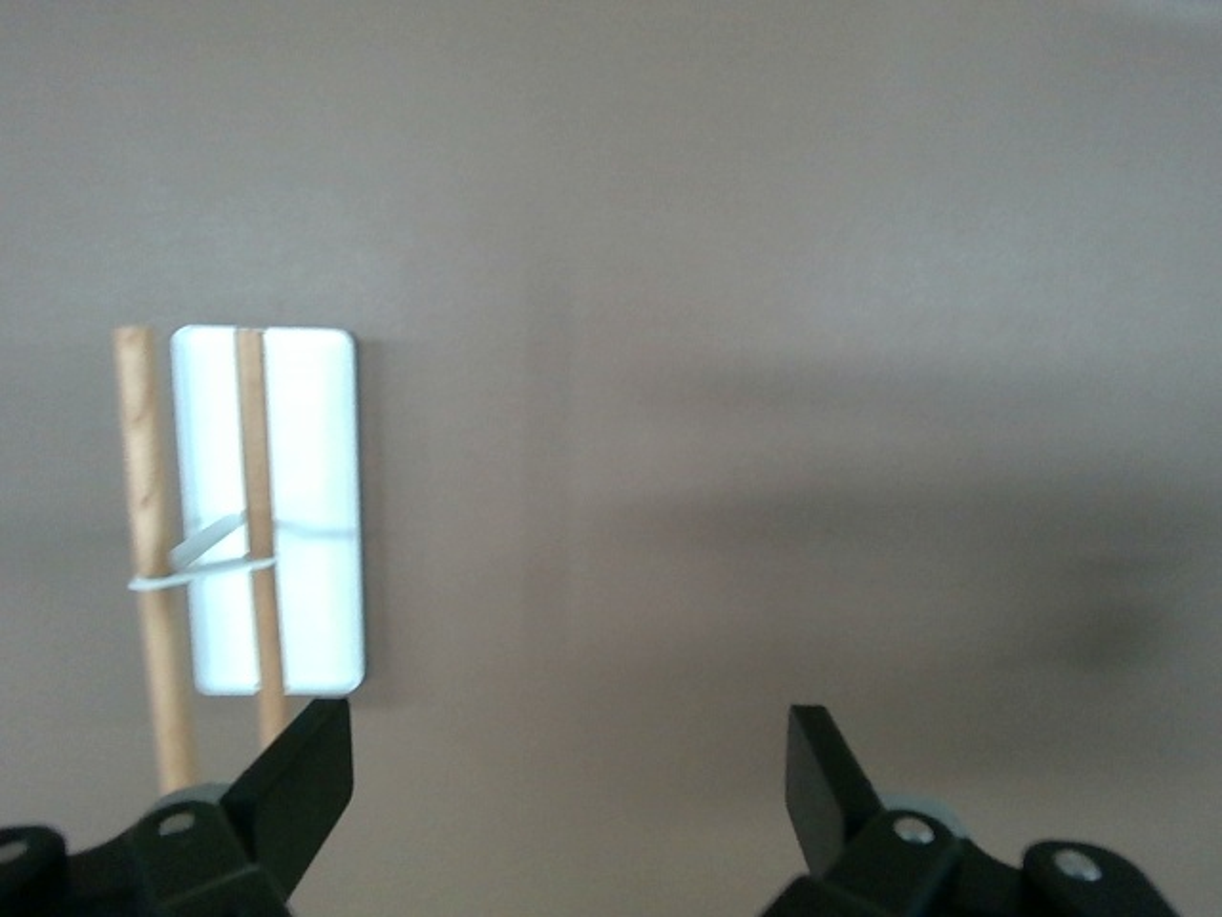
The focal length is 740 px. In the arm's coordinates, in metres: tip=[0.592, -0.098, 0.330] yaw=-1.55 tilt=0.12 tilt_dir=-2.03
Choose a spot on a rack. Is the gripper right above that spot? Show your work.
Rack: at (308, 509)
Where the gripper would land: (550, 491)
Error right in the picture ≈ -0.155 m
Error up in the picture ≈ -0.006 m
Picture right, in the arm's axes = (cos(yaw), sin(yaw)) = (cos(-1.55), sin(-1.55)) = (0.021, -1.000)
Picture up, in the arm's axes = (-sin(yaw), cos(yaw)) = (1.000, 0.021)
Move = error right × picture right + error up × picture up = -0.155 × (0.021, -1.000) + (-0.006) × (1.000, 0.021) = (-0.009, 0.155) m
New position = tip + move = (0.592, -0.098) + (-0.009, 0.155) = (0.583, 0.057) m
Length of the move = √((-0.009)² + 0.155²) = 0.155 m
Lined up (within 0.02 m)? 0.155 ≥ 0.02, so no
